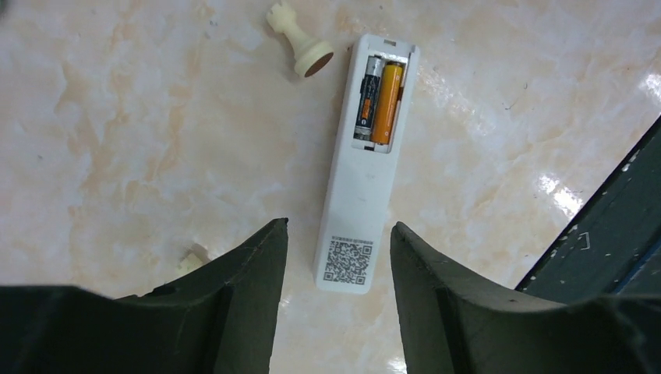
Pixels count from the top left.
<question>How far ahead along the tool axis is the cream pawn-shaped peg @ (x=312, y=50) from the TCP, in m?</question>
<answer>0.085 m.</answer>
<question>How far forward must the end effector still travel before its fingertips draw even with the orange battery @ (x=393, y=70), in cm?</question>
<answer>8.6 cm.</answer>
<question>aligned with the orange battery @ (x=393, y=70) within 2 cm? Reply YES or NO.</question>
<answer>NO.</answer>
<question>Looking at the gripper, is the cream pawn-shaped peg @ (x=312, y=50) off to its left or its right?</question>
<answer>Left.</answer>
